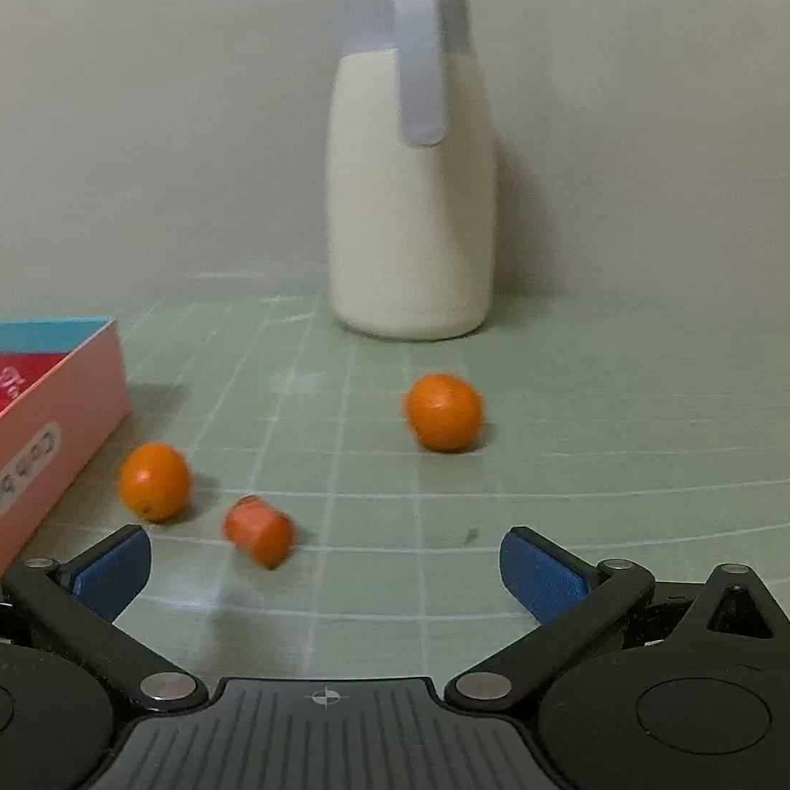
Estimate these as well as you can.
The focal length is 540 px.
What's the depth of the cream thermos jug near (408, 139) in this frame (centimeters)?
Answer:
28.2 centimeters
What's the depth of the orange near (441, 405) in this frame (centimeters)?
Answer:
24.5 centimeters
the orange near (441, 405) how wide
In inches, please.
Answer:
1.5 inches
